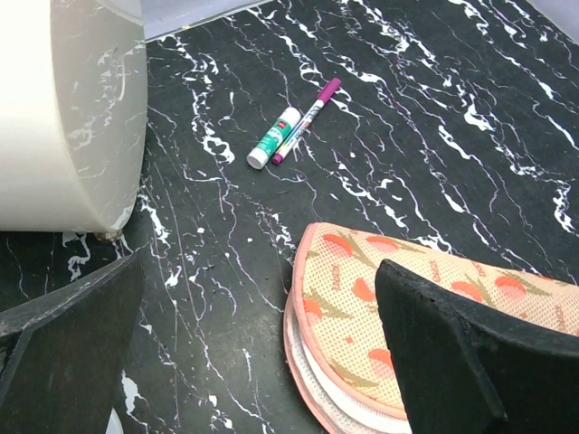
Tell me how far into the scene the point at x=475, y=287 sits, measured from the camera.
Around 35.2 centimeters.
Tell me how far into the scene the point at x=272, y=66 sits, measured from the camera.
Around 48.1 centimeters.
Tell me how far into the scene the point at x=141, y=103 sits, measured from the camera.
Around 36.3 centimeters.
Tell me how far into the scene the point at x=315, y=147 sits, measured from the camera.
Around 43.8 centimeters.
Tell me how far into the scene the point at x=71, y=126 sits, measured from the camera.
Around 19.3 centimeters.
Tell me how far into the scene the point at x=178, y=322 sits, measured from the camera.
Around 33.7 centimeters.
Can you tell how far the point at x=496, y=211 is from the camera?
Around 43.7 centimeters.
